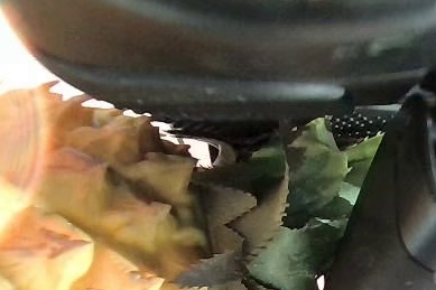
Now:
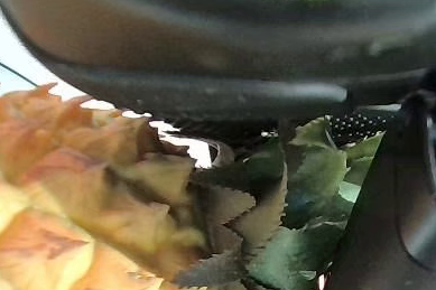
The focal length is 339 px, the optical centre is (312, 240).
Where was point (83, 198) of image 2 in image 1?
moved
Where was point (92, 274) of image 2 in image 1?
moved
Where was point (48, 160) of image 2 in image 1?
moved
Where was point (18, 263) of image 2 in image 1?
moved
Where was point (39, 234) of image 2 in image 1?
moved
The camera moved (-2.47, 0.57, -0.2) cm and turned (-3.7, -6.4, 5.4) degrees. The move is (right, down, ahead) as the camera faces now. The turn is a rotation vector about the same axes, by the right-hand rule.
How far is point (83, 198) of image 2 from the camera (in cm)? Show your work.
Same point in image 1: it moved, so can't triangulate
Depth ≈ 8.4 cm
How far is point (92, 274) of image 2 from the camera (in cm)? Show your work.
Same point in image 1: it moved, so can't triangulate
Depth ≈ 8.6 cm
